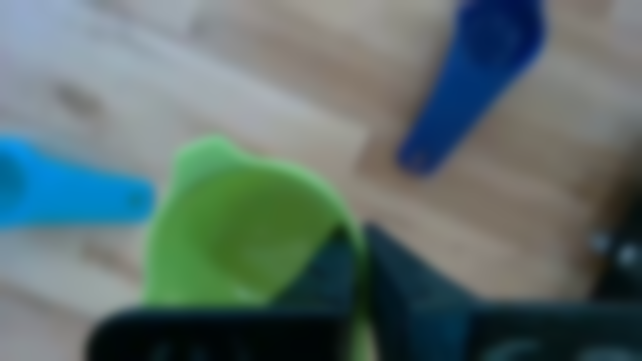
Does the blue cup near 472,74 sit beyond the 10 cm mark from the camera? Yes
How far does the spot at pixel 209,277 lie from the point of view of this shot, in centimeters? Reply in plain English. In this image, the depth of the spot at pixel 209,277 is roughly 11.9 cm.
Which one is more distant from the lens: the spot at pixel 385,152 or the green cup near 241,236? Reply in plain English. Between the spot at pixel 385,152 and the green cup near 241,236, the greater distance from the camera belongs to the spot at pixel 385,152.
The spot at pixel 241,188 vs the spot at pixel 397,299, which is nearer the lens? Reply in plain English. Between the spot at pixel 241,188 and the spot at pixel 397,299, the one that comes first in depth is the spot at pixel 397,299.
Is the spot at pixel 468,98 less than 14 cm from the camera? No
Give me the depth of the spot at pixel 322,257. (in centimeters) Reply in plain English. From the look of it, the spot at pixel 322,257 is 7.8 cm from the camera.
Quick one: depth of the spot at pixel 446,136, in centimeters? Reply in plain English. Measured from the camera, the spot at pixel 446,136 is 21.7 cm away.
